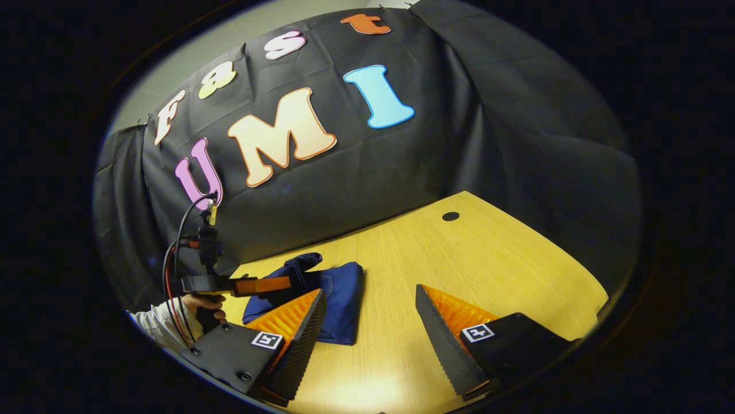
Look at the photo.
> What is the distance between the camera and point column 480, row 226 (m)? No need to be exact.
roughly 0.44 meters
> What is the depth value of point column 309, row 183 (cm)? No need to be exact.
roughly 62 centimeters
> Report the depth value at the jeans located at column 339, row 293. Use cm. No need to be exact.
roughly 36 centimeters
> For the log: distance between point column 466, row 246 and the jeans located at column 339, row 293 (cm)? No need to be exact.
roughly 32 centimeters
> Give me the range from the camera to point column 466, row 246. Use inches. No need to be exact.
roughly 16 inches
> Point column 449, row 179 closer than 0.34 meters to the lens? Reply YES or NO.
NO
